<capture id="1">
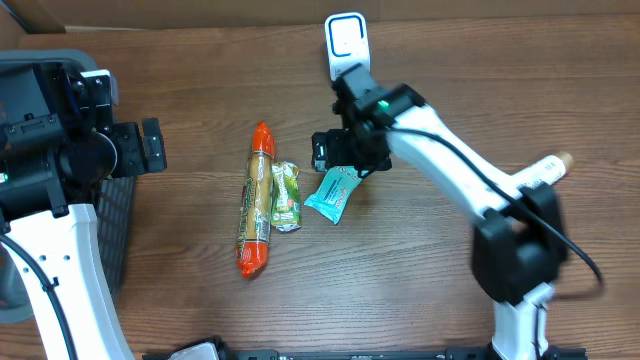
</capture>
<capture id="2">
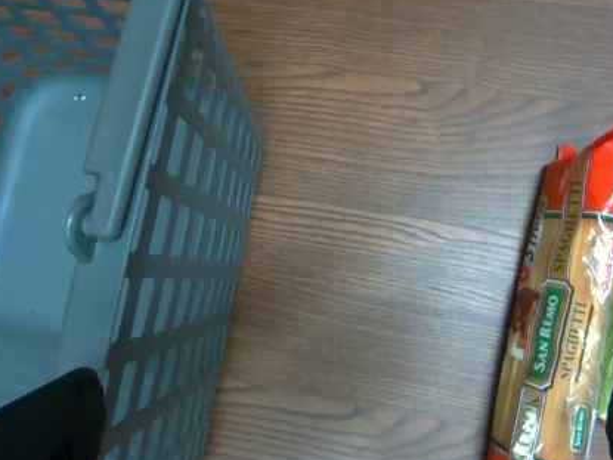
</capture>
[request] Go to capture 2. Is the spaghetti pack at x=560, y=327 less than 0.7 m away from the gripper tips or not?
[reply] yes
